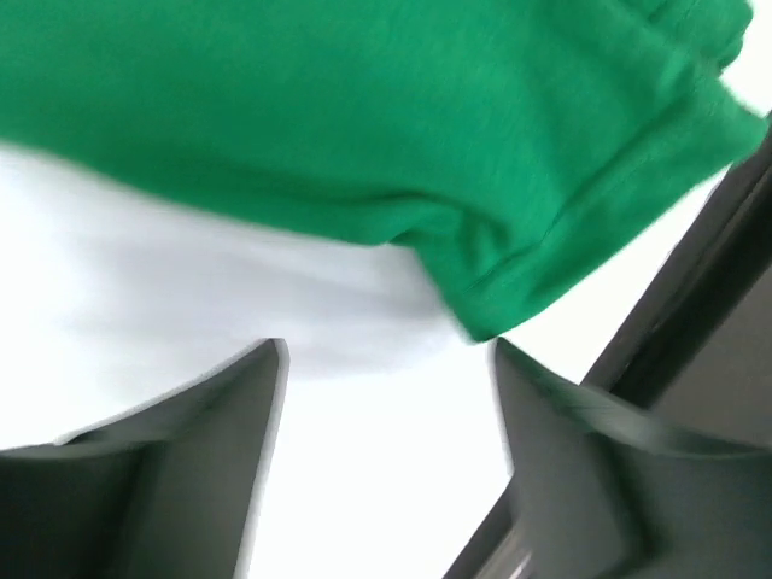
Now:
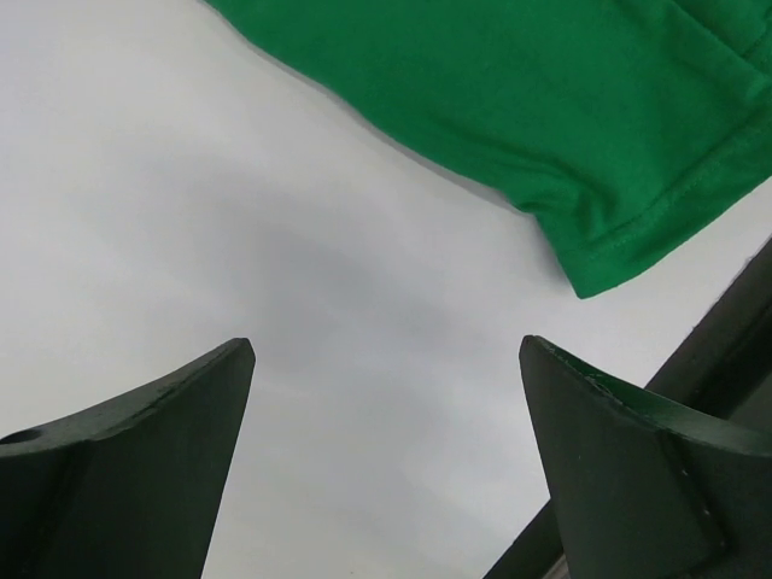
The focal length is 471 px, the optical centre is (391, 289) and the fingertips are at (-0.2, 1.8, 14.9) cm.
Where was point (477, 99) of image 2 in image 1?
[284, 131]
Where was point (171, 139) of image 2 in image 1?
out of view
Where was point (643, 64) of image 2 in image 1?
[512, 41]
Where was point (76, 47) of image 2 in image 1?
out of view
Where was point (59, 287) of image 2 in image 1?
out of view
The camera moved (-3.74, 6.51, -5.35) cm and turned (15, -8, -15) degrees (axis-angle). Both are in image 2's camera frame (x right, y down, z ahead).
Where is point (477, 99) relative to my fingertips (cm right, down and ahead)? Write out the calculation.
Same point in image 1: (284, 131)
Lens distortion: small
With the camera's turn undone = (284, 131) rotated by (-15, 8, 15) degrees = (381, 248)
Parallax in y = 248 - 99 = 149 px
Pixels from centre = 248 - 289 = -41 px
Depth = (focal length · move down - pixels from centre · move ahead) / parallax = (471 · 6.51 - (-41) · (-5.35)) / 149 = (3066.21 - 219.35) / 149 = 2846.86 / 149 = 19.1 cm
Right of the camera = (x - centre x) · depth / focal length = (477 - 391) · 19.1 / 471 = 3.5 cm
Down from the camera = (y - centre y) · depth / focal length = (99 - 289) · 19.1 / 471 = -7.7 cm
Offset = (right, down, depth) - fingertips = (3.5, -7.7, 19.1) - (-0.2, 1.8, 14.9) = (3.7, -9.5, 4.2) cm
Between the fingers? no
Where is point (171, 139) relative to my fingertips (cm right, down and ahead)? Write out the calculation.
Same point in image 1: out of view, so can't triangulate
Depth by eye ≈ 21.7 cm
Right of the camera ≈ -10.3 cm
Down from the camera ≈ -7.0 cm
Offset = (right, down, depth) - fingertips = (-10.3, -7.0, 21.7) - (-0.2, 1.8, 14.9) = (-10.1, -8.8, 6.8) cm
Between the fingers? no
